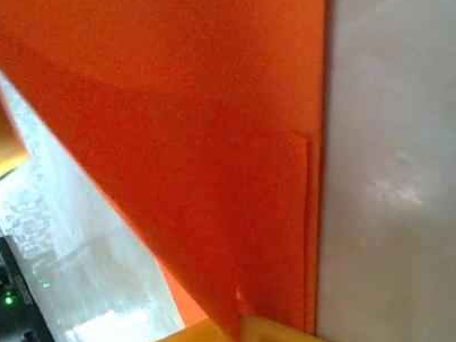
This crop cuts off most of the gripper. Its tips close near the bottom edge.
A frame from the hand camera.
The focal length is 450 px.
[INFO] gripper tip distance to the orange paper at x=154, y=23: 6.5 centimeters
